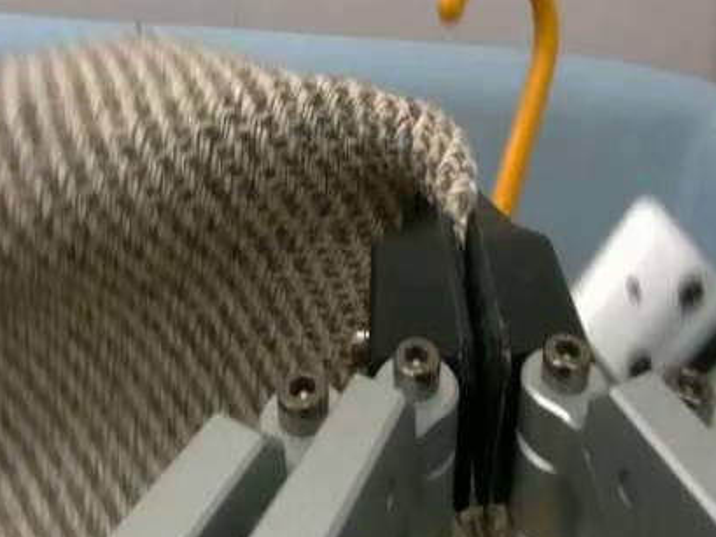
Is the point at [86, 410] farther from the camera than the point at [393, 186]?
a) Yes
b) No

a) Yes

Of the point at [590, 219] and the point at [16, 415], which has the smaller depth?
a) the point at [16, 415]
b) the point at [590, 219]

a) the point at [16, 415]

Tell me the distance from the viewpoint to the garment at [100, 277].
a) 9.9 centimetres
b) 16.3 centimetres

b) 16.3 centimetres

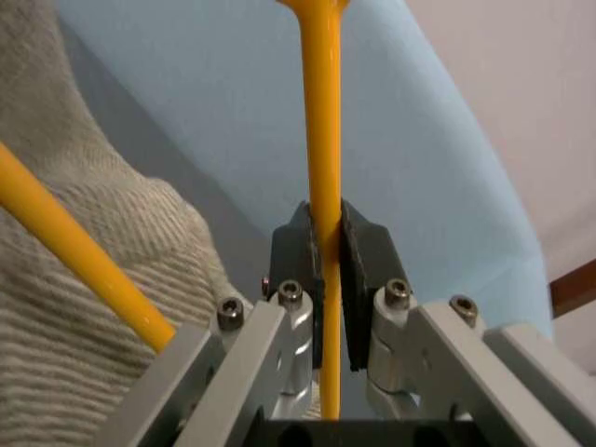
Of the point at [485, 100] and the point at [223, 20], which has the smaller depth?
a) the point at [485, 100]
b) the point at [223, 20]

b) the point at [223, 20]

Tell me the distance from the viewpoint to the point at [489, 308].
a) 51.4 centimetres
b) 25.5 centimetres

a) 51.4 centimetres

